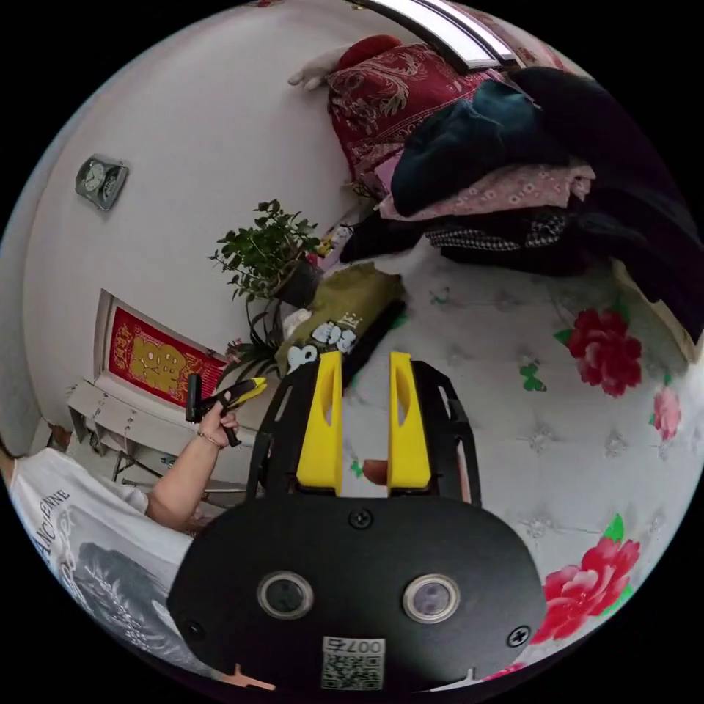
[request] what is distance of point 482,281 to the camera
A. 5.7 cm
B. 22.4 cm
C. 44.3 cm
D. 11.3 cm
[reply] C
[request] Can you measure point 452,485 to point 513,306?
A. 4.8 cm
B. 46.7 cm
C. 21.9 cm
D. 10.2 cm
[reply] B
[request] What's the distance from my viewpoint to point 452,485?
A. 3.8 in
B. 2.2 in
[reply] B
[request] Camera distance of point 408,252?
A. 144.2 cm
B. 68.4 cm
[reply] B
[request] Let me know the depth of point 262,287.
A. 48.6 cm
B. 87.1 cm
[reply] B
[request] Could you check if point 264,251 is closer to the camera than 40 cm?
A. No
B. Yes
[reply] A
